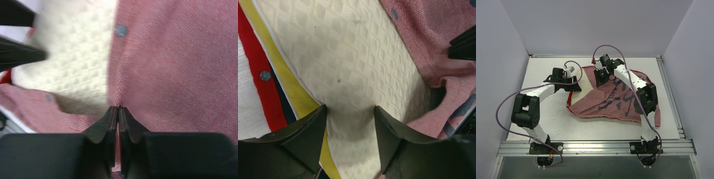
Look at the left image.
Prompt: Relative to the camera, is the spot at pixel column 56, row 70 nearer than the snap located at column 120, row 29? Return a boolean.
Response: false

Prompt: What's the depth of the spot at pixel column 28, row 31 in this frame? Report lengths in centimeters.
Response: 17.8 cm

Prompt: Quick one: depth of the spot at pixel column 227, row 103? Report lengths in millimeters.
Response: 142 mm

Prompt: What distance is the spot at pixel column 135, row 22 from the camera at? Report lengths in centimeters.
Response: 13.4 cm

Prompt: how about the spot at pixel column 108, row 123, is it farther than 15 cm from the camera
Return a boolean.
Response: false

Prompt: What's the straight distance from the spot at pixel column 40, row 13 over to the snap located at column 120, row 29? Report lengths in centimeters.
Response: 9.4 cm

